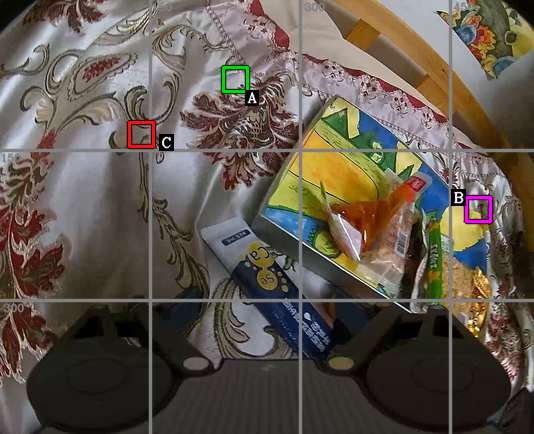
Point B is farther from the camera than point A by 81 millimeters.
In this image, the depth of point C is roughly 170 millimeters.
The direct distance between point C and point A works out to 178 millimeters.
